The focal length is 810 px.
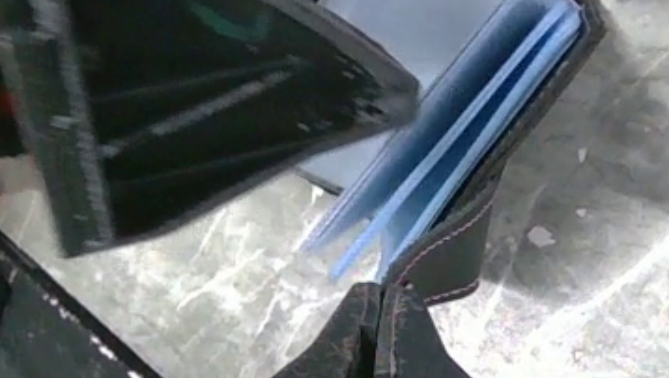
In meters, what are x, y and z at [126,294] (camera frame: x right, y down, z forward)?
(-0.089, 0.046, 0.360)

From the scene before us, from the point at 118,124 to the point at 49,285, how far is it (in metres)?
0.261

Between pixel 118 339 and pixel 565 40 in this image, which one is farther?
pixel 118 339

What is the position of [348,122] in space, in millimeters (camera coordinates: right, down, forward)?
(4, -15, 185)

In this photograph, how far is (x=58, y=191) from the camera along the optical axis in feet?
0.492

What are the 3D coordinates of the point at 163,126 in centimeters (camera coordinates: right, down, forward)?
(-3.2, -1.2, 15.8)

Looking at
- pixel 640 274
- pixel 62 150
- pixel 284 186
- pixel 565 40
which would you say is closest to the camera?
pixel 62 150

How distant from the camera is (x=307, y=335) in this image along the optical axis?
30.4 centimetres

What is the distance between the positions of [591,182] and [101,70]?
15.2cm

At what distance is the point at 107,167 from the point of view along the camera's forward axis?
6.14 inches

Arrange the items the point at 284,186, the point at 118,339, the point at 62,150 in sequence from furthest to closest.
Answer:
1. the point at 118,339
2. the point at 284,186
3. the point at 62,150

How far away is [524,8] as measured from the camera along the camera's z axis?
19.0 centimetres

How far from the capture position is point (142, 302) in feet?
1.160

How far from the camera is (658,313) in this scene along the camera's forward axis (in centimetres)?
22.9

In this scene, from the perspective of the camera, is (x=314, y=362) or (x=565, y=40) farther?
(x=565, y=40)

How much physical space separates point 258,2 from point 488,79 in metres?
0.063

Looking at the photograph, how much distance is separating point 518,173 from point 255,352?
12.8 centimetres

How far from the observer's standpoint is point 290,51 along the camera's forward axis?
16.7 cm

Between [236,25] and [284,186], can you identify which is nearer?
[236,25]

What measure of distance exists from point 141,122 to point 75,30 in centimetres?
2.1

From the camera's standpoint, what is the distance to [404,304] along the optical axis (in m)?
0.134

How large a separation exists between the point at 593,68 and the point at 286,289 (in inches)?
5.48

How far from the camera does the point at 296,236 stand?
307 mm
